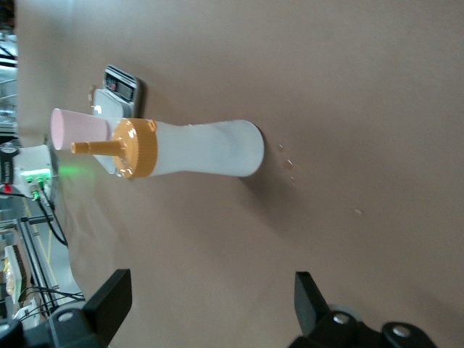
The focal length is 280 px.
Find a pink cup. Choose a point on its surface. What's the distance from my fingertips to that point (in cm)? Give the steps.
Where the fingertips would meet: pixel (215, 277), depth ~ 16.4 cm
Pink cup: pixel (71, 127), depth ~ 49.7 cm
Ahead = object depth - fingertip depth = 49.7 - 16.4 = 33.3 cm
Right of the fingertips ~ -27.9 cm
Down from the fingertips ~ -14.6 cm
Straight-line distance = sqrt(ahead**2 + right**2 + down**2) = sqrt(33.3**2 + (-27.9)**2 + (-14.6)**2) = 45.8 cm
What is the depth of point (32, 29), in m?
1.089
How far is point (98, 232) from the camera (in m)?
0.730
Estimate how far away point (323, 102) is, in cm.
28.0
